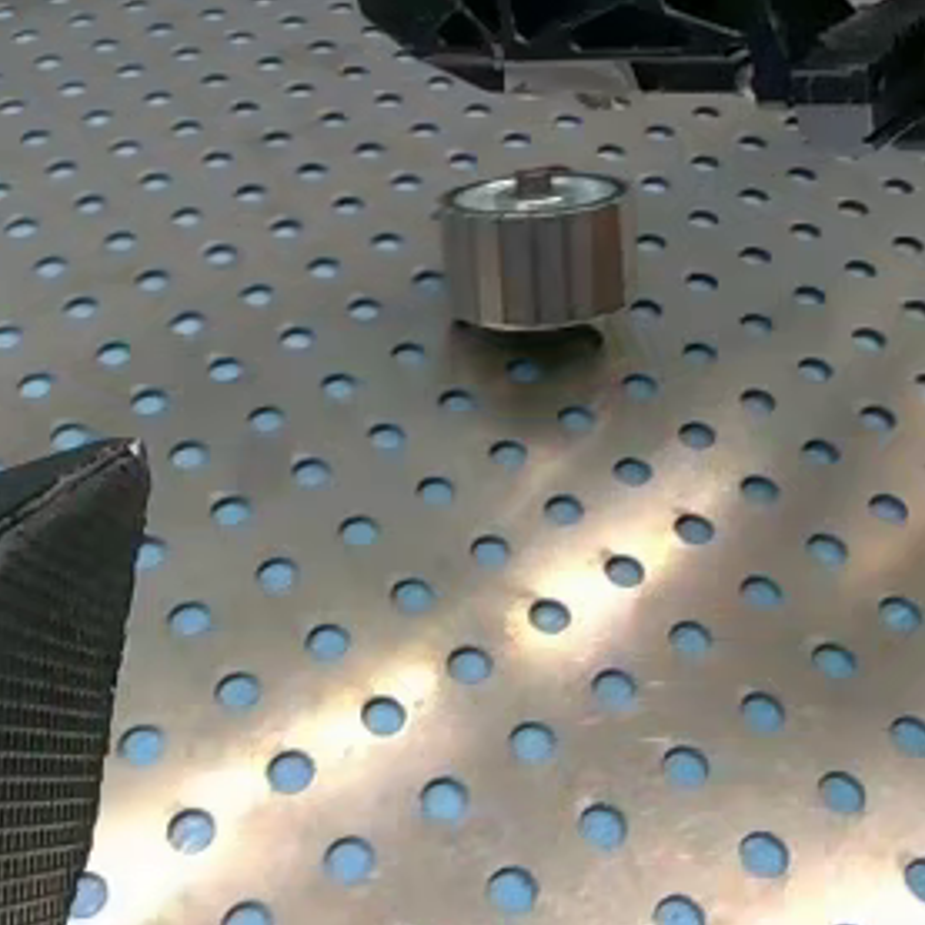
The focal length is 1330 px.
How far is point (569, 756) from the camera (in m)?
0.203
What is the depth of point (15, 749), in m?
0.075
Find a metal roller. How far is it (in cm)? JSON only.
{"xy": [535, 242], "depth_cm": 25.7}
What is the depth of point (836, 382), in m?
0.266
